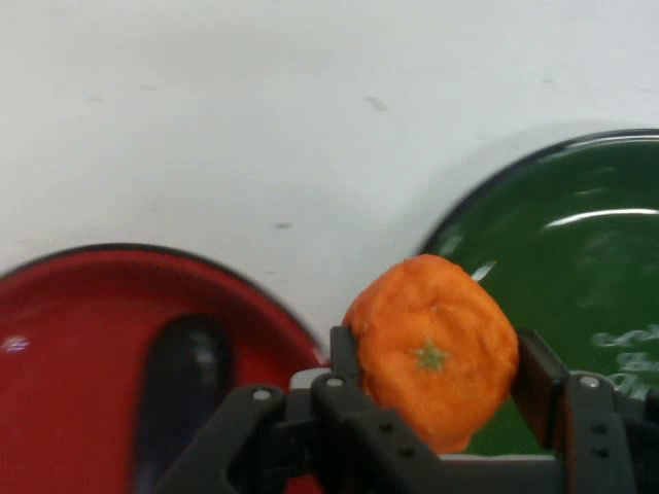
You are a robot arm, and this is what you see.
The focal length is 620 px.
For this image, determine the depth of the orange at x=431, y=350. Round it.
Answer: 16 cm
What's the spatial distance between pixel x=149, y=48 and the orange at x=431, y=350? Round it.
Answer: 26 cm
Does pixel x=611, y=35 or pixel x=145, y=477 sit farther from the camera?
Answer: pixel x=611, y=35
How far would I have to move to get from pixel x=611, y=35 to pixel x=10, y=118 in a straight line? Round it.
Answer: 32 cm
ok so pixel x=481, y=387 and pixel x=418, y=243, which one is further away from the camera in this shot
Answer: pixel x=418, y=243
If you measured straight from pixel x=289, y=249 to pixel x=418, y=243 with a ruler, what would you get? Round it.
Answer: 6 cm
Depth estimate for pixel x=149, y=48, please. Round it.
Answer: 34 cm
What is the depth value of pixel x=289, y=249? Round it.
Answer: 31 cm
